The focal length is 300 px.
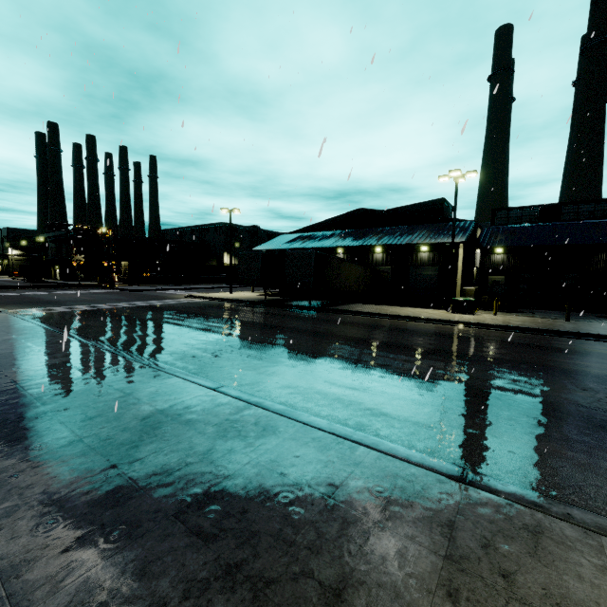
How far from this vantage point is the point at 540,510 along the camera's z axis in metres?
3.45

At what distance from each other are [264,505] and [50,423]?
4.25 m

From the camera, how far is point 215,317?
1942 cm

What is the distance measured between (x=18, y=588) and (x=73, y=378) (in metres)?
5.80

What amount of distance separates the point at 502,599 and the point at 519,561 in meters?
0.51

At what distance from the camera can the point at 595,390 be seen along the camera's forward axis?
797 cm

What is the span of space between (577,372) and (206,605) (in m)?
11.7

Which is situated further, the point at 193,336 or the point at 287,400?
the point at 193,336

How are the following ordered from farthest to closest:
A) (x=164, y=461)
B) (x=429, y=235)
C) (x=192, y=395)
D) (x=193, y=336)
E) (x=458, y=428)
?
(x=429, y=235) → (x=193, y=336) → (x=192, y=395) → (x=458, y=428) → (x=164, y=461)

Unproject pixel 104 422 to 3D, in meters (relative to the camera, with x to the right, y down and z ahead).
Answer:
(-3.45, 2.07, 5.27)

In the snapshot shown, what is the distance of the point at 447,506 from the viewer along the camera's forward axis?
3492 millimetres

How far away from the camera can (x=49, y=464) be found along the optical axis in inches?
162

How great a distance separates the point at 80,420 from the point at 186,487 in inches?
116

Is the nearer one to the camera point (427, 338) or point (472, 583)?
point (472, 583)

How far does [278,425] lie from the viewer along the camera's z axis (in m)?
5.28

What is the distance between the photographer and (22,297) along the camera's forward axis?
30.0 metres

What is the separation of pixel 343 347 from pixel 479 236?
2727cm

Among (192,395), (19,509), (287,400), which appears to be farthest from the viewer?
(287,400)

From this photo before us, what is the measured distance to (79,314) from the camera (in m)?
19.5

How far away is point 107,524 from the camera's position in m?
3.15

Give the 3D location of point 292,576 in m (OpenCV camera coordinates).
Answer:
(-0.10, 2.39, 2.66)

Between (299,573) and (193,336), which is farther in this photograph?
(193,336)

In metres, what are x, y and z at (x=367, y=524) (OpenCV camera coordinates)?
(0.68, 2.35, 3.22)
